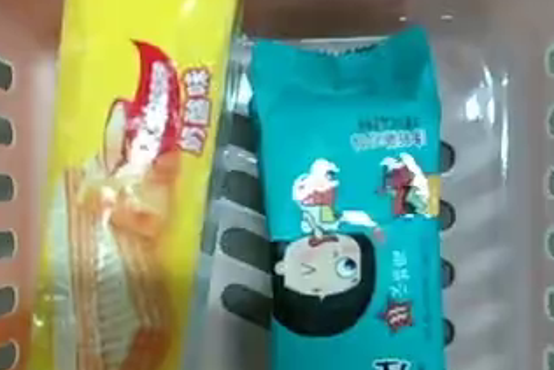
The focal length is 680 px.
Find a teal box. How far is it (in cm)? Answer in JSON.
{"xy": [355, 277], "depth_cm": 17.9}
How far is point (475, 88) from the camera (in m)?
0.208
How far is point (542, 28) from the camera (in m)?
0.184
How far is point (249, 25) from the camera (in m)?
0.209
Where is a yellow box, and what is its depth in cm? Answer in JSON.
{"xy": [128, 225], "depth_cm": 12.6}
